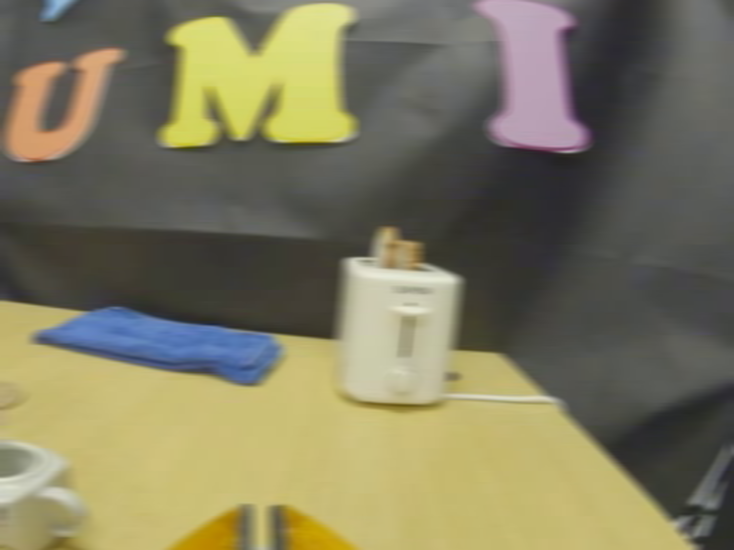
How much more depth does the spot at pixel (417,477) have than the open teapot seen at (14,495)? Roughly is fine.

7 in

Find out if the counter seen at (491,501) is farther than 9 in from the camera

yep

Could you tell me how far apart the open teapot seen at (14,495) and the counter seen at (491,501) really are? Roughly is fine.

13 in

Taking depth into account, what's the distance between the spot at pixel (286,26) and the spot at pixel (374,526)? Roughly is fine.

32 in

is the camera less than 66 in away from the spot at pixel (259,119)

yep

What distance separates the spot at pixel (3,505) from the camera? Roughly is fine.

6 in

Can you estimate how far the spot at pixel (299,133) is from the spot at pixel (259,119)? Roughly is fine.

3 in

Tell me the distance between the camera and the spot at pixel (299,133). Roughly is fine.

28 in

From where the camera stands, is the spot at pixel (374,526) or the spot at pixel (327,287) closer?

the spot at pixel (374,526)

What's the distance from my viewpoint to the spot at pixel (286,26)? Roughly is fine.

27 in

